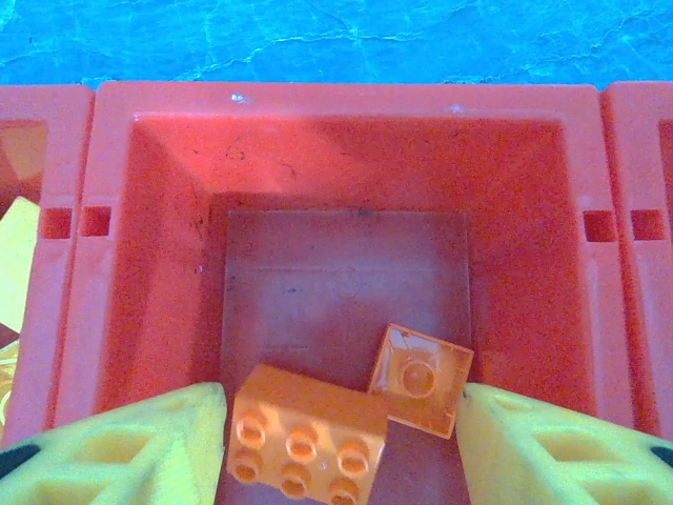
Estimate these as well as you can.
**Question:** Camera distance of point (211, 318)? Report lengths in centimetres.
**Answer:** 15.0 centimetres

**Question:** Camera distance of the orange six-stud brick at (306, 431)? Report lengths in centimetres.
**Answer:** 11.5 centimetres

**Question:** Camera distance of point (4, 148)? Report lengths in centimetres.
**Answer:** 10.4 centimetres

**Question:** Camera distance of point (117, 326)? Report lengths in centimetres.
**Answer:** 9.1 centimetres

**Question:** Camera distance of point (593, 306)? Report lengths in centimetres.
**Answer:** 8.7 centimetres

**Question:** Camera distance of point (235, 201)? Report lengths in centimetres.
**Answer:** 15.5 centimetres

